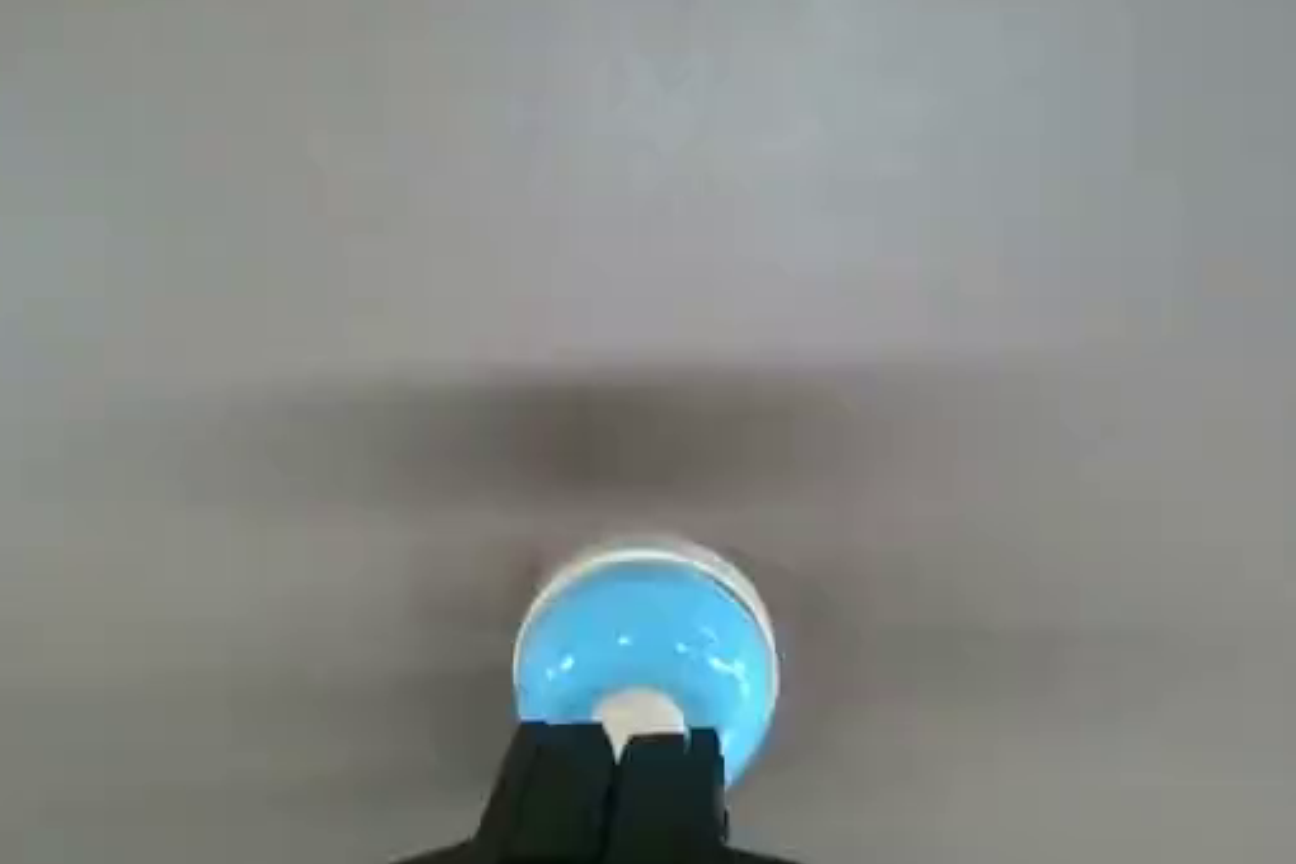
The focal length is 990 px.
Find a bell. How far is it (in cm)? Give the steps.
Pixel: (646, 656)
Opposite edges: (530, 608), (778, 685)
Span in the image = √((778 − 530)² + (685 − 608)²) = 260 px
Physical span ≈ 5.9 cm
Depth = focal length × physical span ÷ span in the image = 990 × 5.9 ÷ 260 = 22.5 cm
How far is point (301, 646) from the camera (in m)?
0.242
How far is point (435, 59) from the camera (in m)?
0.215
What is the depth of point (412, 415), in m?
0.230
